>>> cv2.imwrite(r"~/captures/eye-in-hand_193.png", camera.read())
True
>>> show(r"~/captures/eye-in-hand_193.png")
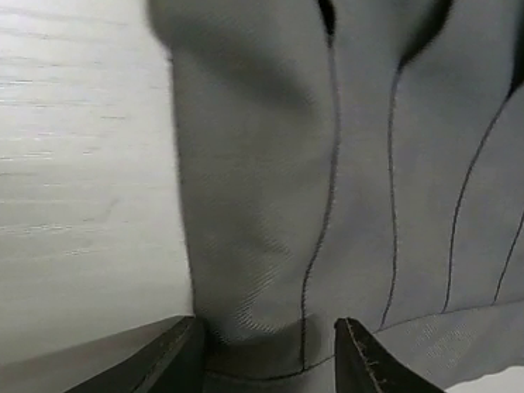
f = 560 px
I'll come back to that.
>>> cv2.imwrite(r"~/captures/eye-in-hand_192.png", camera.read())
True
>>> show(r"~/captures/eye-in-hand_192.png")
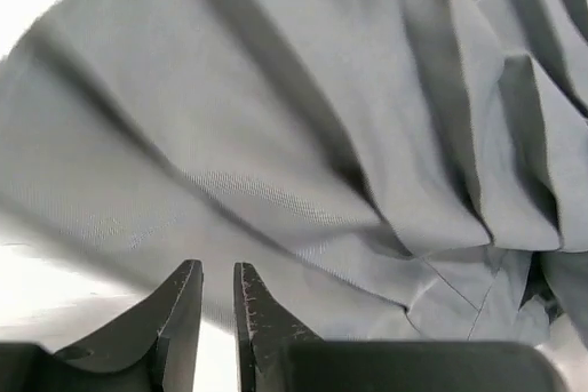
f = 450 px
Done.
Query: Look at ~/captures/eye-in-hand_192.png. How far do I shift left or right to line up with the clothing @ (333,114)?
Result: 52 mm to the right
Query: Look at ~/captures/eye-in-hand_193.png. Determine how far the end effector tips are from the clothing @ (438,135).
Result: 88 mm
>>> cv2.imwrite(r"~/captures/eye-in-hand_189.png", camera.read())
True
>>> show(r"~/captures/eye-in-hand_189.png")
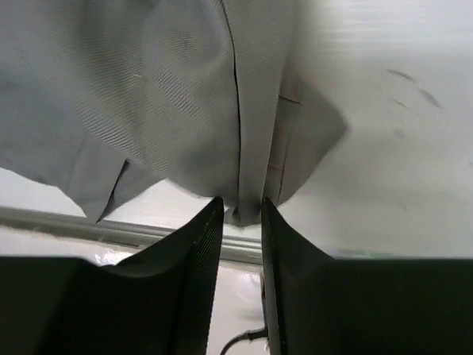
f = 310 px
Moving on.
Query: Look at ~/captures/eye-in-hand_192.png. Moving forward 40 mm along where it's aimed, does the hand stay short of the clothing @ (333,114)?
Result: yes
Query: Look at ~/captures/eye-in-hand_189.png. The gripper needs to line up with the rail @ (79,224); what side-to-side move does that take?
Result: 183 mm to the left
